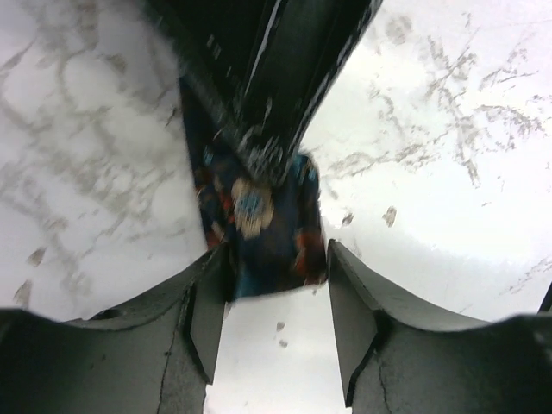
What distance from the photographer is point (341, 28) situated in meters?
0.092

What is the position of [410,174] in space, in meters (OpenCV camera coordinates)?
(0.070, -0.018, 0.182)

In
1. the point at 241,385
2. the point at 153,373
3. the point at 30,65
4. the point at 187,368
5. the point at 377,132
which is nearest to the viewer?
the point at 153,373

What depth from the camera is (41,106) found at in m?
0.135

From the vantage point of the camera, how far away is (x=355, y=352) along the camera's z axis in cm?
9.5

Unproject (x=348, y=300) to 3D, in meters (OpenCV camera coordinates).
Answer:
(0.021, 0.029, 0.105)

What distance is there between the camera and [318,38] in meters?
0.095

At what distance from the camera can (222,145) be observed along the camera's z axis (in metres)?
0.143

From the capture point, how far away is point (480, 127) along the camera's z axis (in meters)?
0.184

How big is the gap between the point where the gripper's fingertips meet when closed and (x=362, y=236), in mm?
59

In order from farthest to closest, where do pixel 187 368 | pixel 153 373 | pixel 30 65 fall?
1. pixel 30 65
2. pixel 187 368
3. pixel 153 373

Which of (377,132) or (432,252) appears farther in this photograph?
(432,252)

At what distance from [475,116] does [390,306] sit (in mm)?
148

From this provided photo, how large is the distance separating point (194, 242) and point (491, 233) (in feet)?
0.577

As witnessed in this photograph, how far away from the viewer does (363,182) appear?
17.7 centimetres

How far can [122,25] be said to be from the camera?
13.4 centimetres

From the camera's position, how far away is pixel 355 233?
0.604 ft

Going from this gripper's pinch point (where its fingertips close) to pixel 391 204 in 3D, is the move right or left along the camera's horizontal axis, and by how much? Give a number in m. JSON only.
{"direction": "right", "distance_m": 0.062}

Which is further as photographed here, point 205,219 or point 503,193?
point 503,193

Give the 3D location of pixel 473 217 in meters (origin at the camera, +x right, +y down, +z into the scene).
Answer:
(0.114, 0.006, 0.199)

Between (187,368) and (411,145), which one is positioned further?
(411,145)

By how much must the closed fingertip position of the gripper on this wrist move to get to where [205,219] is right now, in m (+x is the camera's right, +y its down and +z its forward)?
(-0.034, -0.013, 0.010)

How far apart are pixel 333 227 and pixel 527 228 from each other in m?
0.132

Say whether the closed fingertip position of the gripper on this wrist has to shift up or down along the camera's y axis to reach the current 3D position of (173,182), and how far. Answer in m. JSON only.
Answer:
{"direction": "up", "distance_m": 0.030}

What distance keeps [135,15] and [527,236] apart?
24.8 cm

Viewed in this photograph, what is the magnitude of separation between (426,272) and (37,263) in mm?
205

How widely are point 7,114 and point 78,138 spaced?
26 millimetres
